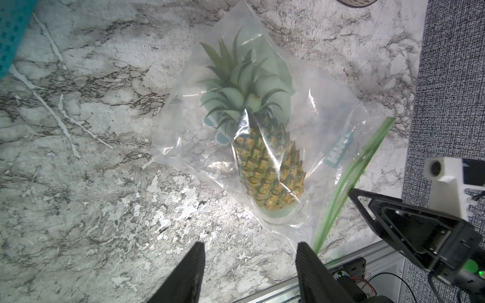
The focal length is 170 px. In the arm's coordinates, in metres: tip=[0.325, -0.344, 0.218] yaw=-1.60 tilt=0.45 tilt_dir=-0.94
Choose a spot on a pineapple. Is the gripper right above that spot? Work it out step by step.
Pineapple: pixel (270, 175)
Where the gripper would land: (202, 162)
Gap right in the picture: about 0.079 m
Gap up in the picture: about -0.005 m
Picture right, in the arm's axes = (cos(yaw), sin(yaw)) = (cos(-1.60), sin(-1.60)) = (-0.029, -1.000)
Picture up, in the arm's axes = (-sin(yaw), cos(yaw)) = (1.000, -0.029)
Move = gap right * picture right + gap up * picture up = 0.079 * (-0.029, -1.000) + (-0.005) * (1.000, -0.029) = (-0.007, -0.079) m
New position = tip + move = (0.325, -0.344) + (-0.007, -0.079) = (0.318, -0.423) m
Length of the move = sqrt((-0.007)^2 + (-0.079)^2) = 0.079 m
Lined up (within 0.02 m)? 0.079 >= 0.02, so no
